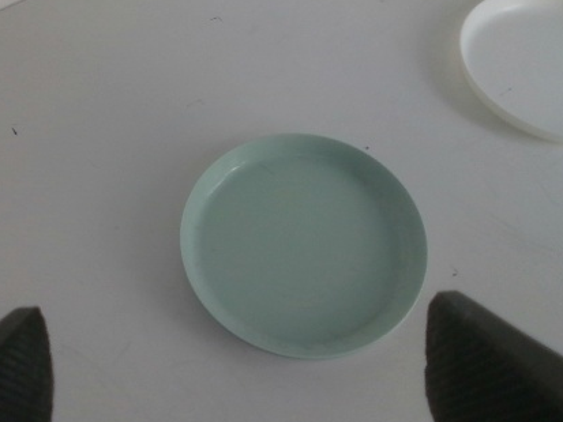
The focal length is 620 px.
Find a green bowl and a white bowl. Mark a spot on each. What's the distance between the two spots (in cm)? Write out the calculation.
Green bowl: at (303, 244), depth ≈ 50.7 cm
White bowl: at (558, 63), depth ≈ 61.9 cm
Difference across the image ≈ 31.8 cm
Depth difference = 61.9 - 50.7 = 11.2 cm
Distance = sqrt(difference across the image^2 + depth difference^2) = sqrt(31.8^2 + 11.2^2) = 33.7 cm
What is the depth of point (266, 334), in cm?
44.9
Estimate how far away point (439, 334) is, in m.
0.112
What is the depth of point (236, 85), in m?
0.621
